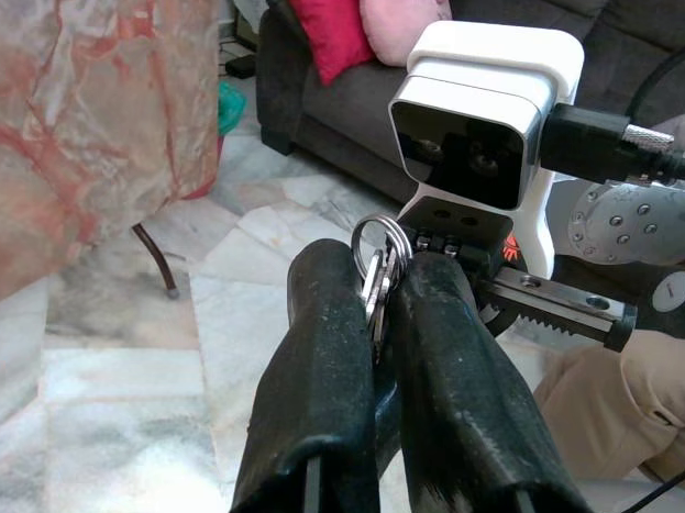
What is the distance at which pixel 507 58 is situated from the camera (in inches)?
4.28

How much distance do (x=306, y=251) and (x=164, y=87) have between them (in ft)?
2.79

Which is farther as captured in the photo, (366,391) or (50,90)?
(50,90)

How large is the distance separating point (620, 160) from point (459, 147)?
39 millimetres

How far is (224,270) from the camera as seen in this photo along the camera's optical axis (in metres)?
1.20

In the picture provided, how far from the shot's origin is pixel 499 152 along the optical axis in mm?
112

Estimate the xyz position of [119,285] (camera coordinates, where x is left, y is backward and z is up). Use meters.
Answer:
(0.540, -1.074, -0.071)

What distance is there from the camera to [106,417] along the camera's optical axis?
0.86 metres

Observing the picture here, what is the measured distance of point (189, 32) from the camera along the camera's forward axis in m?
0.82

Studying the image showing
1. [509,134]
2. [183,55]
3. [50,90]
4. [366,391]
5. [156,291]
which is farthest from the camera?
[156,291]

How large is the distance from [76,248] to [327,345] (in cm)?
89.8

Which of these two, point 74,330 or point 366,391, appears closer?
point 366,391

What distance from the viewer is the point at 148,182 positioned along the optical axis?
0.90 meters

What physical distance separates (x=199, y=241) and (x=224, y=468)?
2.047 ft

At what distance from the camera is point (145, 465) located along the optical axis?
822 millimetres

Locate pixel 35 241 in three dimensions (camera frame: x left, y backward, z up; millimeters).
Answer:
(511, -737, 25)

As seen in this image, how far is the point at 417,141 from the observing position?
0.12 m

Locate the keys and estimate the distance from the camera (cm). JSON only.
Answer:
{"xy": [375, 279], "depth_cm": 9.9}

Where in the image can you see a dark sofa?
(351, 101)
